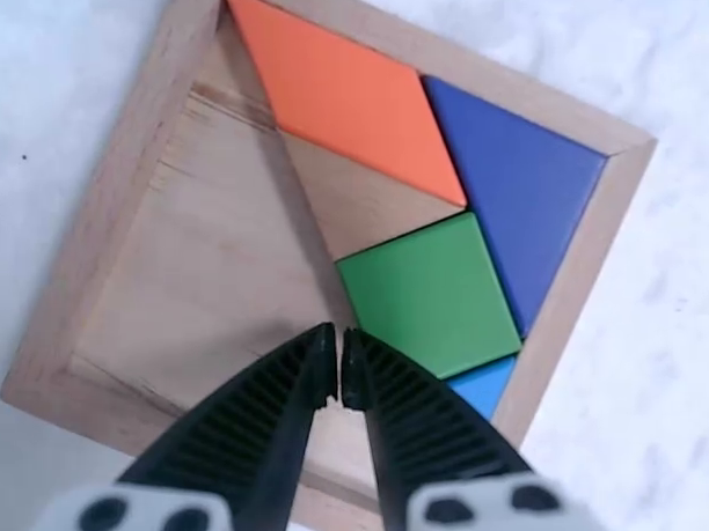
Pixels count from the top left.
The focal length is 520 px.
Query: Is pixel <256, 411> further back in the scene than pixel <453, 258>?
A) Yes B) No
Result: B) No
Query: What's the distance from my viewpoint to pixel <371, 249>?
A) 126 millimeters B) 46 millimeters C) 64 millimeters D) 90 millimeters
Result: A) 126 millimeters
Query: Looking at this photo, what's the depth of pixel <490, 361>?
A) 29 millimeters B) 61 millimeters C) 129 millimeters D) 273 millimeters
Result: C) 129 millimeters
Query: If I drew a straight line from pixel <148, 358> to pixel <490, 361>, how long would it be?
A) 41 millimeters B) 85 millimeters
Result: B) 85 millimeters
Query: please estimate depth for pixel <608, 191>
A) 204 millimeters B) 128 millimeters
Result: B) 128 millimeters
Query: For this image, determine the depth of pixel <148, 358>.
A) 132 millimeters B) 253 millimeters
Result: A) 132 millimeters
Query: How much distance separates the camera from pixel <224, 124>?
A) 129 millimeters B) 90 millimeters
Result: A) 129 millimeters
